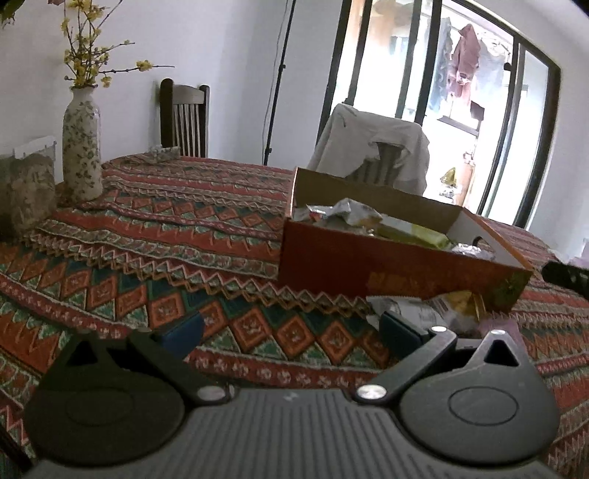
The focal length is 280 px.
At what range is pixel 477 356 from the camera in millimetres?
68

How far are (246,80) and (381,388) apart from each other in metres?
2.017

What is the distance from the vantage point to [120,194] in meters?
0.398

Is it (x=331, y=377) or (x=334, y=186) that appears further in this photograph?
(x=334, y=186)

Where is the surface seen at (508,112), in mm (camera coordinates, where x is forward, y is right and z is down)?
(1668, 1936, -1194)

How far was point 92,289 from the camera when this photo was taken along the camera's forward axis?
0.207m

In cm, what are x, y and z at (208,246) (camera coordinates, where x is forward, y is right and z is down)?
(31.2, -9.8, 0.1)

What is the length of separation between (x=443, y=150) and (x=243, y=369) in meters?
4.088

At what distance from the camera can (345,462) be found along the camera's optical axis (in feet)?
0.123

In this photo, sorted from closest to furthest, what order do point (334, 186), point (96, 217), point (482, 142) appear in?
point (96, 217) → point (334, 186) → point (482, 142)

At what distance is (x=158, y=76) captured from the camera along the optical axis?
66.4 centimetres

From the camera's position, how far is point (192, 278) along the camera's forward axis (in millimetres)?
256

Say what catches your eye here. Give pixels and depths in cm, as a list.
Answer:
- cardboard box [368, 265]: 25.5 cm
- patterned table [154, 235]: 31.2 cm
- flowered vase [81, 147]: 31.7 cm

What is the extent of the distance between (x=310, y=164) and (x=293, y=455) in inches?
51.90

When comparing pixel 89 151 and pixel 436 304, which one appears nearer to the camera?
pixel 436 304

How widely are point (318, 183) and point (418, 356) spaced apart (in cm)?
39.7

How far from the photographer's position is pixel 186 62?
2.641 ft

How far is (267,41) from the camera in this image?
1515mm
